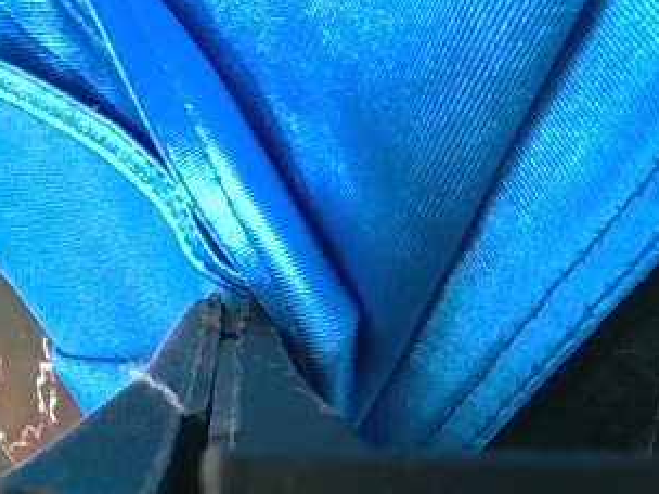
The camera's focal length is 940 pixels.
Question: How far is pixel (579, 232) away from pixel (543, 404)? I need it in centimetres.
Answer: 2.5 cm

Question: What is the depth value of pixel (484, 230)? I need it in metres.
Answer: 0.109 m

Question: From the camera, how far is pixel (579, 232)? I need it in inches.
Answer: 3.9 in

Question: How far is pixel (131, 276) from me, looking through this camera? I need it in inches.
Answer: 6.9 in

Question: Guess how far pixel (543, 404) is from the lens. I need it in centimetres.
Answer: 11.3 cm

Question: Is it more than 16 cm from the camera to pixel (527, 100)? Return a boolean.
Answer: false

